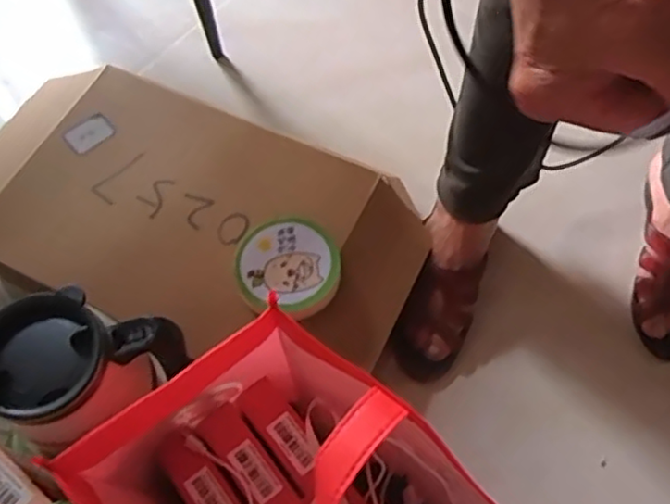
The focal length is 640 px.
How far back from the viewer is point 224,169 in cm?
67.7

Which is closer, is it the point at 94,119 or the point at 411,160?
the point at 94,119

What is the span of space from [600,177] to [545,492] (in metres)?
0.375

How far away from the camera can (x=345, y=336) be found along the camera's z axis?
23.75 inches

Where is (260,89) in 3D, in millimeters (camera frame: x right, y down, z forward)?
(-99, -215, 851)

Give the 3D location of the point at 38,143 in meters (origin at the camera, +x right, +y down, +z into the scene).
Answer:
(-0.321, -0.118, 0.697)

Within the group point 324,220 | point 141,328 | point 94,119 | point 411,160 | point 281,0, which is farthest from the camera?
point 281,0

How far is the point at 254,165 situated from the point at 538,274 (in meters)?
0.333

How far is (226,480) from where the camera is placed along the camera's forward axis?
473mm

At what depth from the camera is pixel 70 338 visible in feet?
1.408

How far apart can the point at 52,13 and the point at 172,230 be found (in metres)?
0.908

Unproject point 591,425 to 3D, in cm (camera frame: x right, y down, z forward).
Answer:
(25.7, 17.4, 64.4)

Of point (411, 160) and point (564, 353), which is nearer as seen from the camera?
point (564, 353)

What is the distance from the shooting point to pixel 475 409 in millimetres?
651

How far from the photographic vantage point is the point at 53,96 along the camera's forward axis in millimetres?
744

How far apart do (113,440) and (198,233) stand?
30.8 cm

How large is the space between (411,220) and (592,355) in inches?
9.50

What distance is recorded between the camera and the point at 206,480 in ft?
1.547

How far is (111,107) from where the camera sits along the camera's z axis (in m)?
0.717

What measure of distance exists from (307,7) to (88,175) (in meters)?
0.424

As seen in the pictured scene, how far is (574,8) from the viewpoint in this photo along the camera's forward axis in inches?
7.84

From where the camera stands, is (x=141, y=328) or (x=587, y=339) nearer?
(x=141, y=328)

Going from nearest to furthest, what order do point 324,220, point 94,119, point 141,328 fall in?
point 141,328, point 324,220, point 94,119
